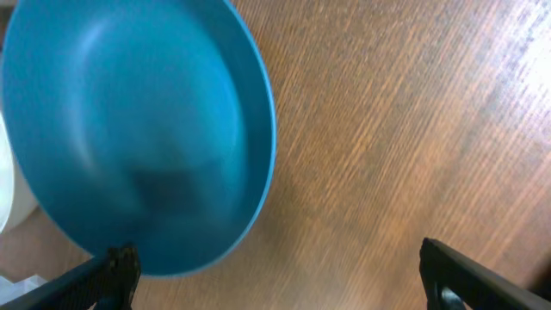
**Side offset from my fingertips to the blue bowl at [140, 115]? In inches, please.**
left: 4.1 inches

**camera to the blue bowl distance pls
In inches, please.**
8.6 inches

